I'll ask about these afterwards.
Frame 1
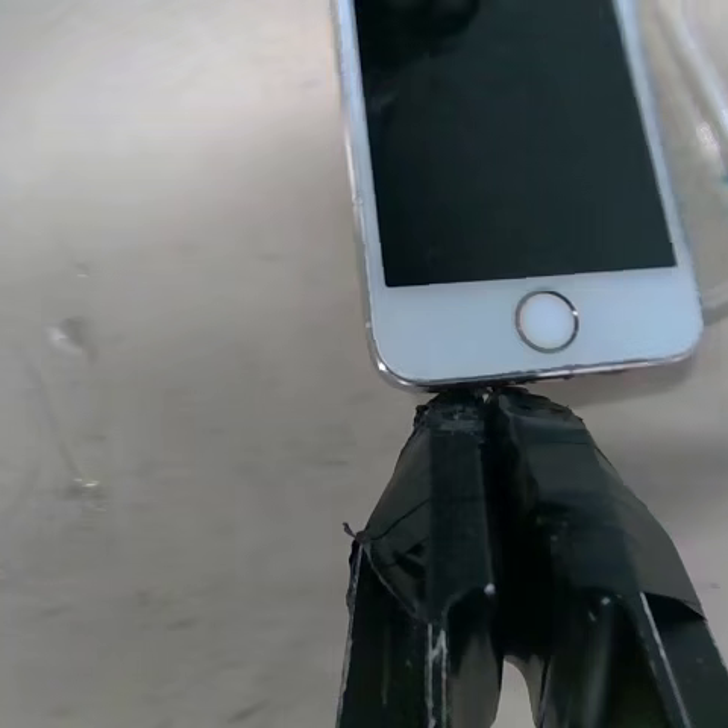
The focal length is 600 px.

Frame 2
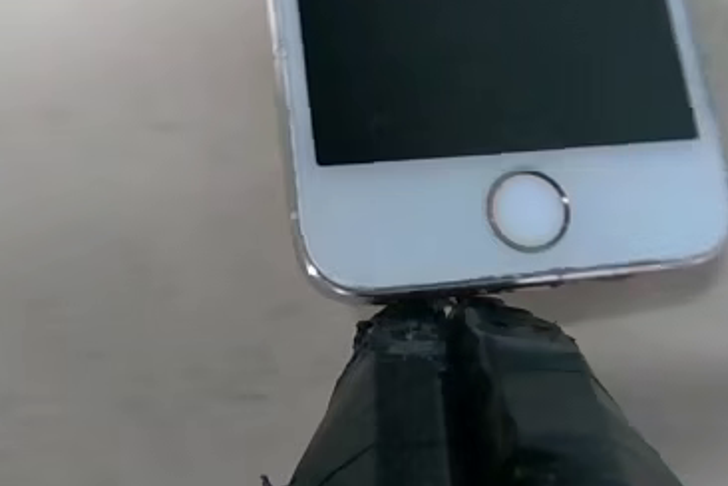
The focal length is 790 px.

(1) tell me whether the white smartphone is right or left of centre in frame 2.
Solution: Right.
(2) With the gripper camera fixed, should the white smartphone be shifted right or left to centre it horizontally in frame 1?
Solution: Left.
